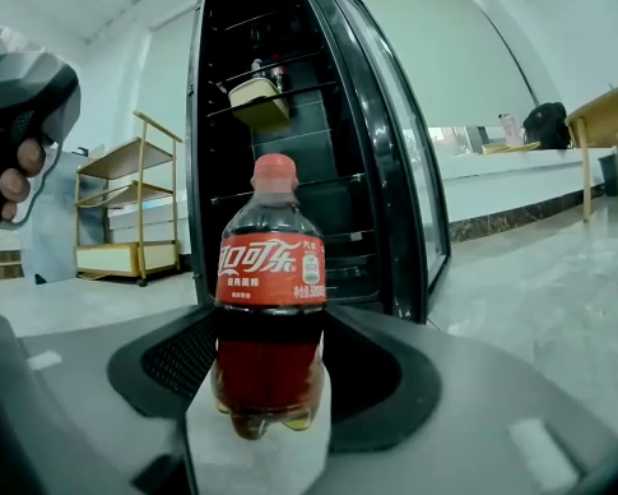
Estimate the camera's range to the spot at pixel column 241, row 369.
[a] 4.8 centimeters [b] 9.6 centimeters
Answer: b
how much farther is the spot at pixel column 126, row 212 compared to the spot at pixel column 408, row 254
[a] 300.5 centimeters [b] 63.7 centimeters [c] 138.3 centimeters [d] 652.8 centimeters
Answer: b
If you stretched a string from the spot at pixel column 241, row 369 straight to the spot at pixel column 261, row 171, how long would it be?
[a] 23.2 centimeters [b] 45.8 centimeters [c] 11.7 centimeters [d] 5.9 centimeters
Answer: c
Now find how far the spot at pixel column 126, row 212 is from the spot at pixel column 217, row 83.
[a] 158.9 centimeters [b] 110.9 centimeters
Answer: b
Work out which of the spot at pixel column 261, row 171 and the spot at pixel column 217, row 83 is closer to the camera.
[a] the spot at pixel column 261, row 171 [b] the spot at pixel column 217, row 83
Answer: a
